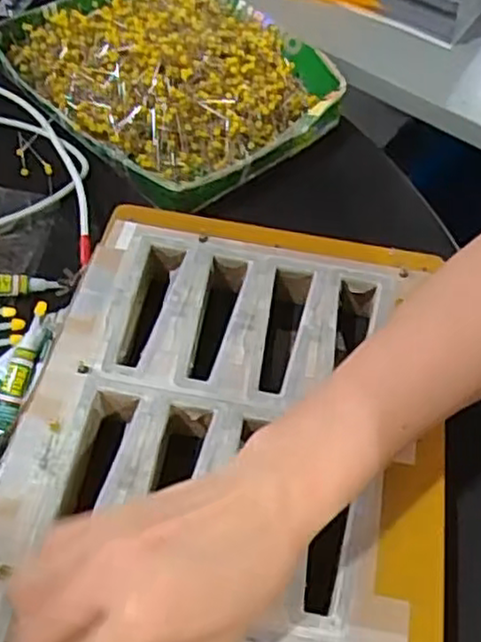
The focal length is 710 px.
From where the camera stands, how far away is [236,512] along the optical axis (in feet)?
0.957

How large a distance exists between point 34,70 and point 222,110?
167mm

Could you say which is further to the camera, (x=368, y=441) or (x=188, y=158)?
(x=188, y=158)

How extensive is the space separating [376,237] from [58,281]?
0.823 ft

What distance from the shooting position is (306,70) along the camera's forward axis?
618 millimetres

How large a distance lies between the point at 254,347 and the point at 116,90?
281 mm

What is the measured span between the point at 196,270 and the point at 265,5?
1.487ft

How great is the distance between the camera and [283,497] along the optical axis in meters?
0.300

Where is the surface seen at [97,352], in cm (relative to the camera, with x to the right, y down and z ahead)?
(-8.2, 1.8, 41.7)

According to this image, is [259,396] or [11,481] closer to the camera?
[11,481]

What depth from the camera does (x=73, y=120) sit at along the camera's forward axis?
569mm

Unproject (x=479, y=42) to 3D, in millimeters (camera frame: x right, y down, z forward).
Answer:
(248, -289, 716)

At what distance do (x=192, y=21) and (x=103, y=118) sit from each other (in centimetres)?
12.1

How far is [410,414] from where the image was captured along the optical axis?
1.064 ft

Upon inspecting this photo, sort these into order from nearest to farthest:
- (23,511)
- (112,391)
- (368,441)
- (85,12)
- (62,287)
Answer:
1. (368,441)
2. (23,511)
3. (112,391)
4. (62,287)
5. (85,12)

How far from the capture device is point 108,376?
40.8 cm

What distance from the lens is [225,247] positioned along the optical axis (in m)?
0.471

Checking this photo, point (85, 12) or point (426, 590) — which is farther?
point (85, 12)

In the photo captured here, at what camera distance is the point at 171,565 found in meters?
0.278

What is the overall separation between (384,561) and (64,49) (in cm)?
48.1

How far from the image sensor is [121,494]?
369 mm

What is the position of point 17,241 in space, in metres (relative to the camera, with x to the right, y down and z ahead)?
(-0.159, -0.057, 0.515)

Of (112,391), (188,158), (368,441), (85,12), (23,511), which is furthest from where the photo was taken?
(85,12)
